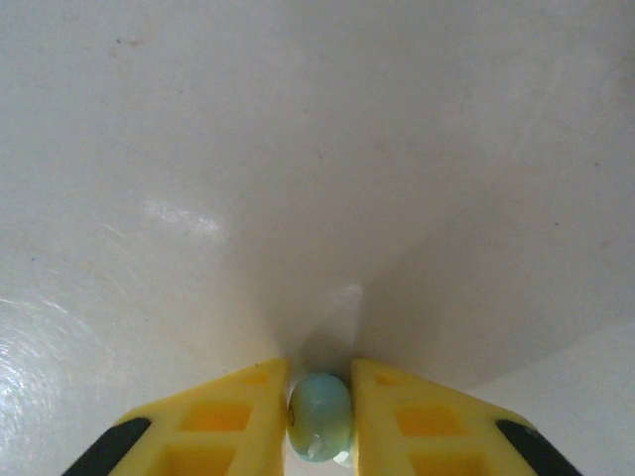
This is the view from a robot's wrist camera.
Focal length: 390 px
(1) How far from the camera would you say the light blue earbud seen at [319, 416] is? Answer in a sentence.
Solution: From the viewpoint of this photo, the light blue earbud seen at [319, 416] is 8 cm away.
(2) Determine the additional camera distance of the spot at pixel [329, 399] over the spot at pixel [239, 455]. Answer in a sentence.
Solution: From the camera, the spot at pixel [329, 399] is more distant than the spot at pixel [239, 455] by 3 cm.
(3) Looking at this photo, what's the depth of the spot at pixel [234, 206]? Answer in a sentence.
Solution: In camera coordinates, the spot at pixel [234, 206] has a depth of 7 cm.
(4) Give me the depth of the spot at pixel [306, 116]. Answer in a sentence.
Solution: The distance from the camera to the spot at pixel [306, 116] comes out to 6 cm.
(5) Would the spot at pixel [84, 57] be more than 3.6 cm from the camera in this shot?
Solution: Yes
(6) Given 3.2 cm, is the spot at pixel [596, 312] nearer the camera than that?
Solution: No
(7) How far does the camera sit from the spot at pixel [568, 422]? Answer in a sentence.
Solution: The z-distance from the camera to the spot at pixel [568, 422] is 9 cm.
(8) What is the true 3D distance from the spot at pixel [596, 312] to the light blue earbud seen at [319, 416]? Answer in a sentence.
Solution: The spot at pixel [596, 312] and the light blue earbud seen at [319, 416] sit about 6 cm from each other.
